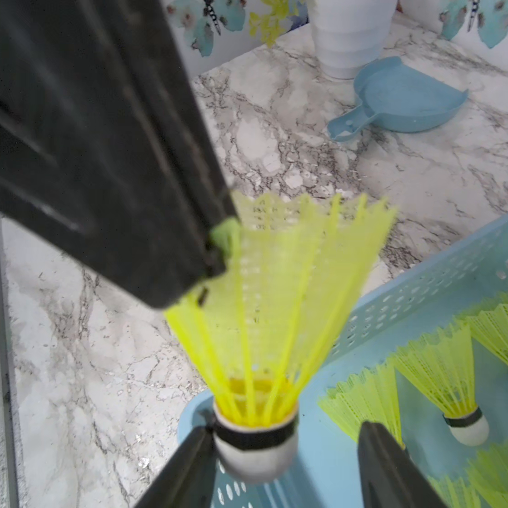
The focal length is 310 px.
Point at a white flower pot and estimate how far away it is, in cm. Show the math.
Location: (348, 23)
Edge pixels: (313, 39), (385, 39)
Apparent span = 385 - 313 = 72 px
Real span ≈ 9.7 cm
Depth = focal length × real span / apparent span = 310 × 9.7 / 72 = 41.8 cm
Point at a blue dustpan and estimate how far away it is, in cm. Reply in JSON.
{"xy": [403, 101], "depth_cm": 41.9}
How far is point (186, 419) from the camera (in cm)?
19.0
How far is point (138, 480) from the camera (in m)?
0.251
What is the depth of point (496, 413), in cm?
24.0
